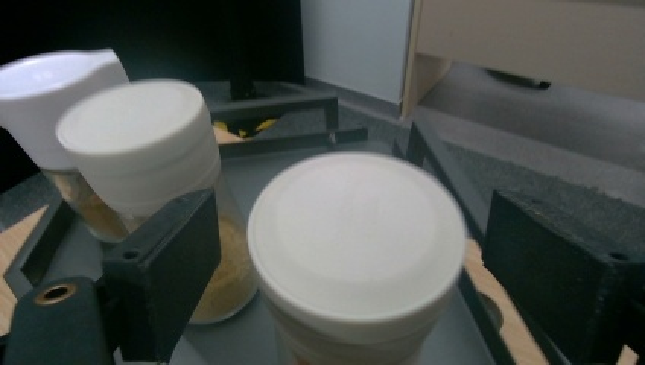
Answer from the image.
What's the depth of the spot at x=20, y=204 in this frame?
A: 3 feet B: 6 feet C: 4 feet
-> C: 4 feet
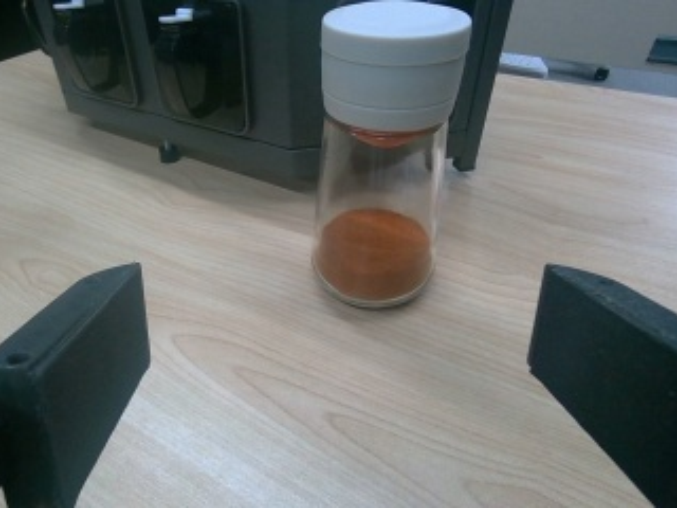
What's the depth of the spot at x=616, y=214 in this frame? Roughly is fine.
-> 1 foot
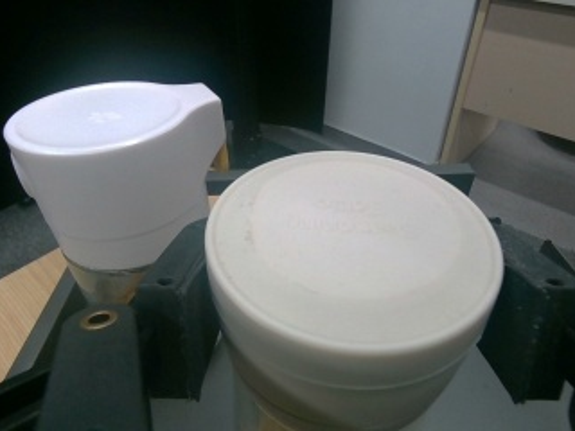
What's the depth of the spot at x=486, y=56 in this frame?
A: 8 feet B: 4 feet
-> B: 4 feet
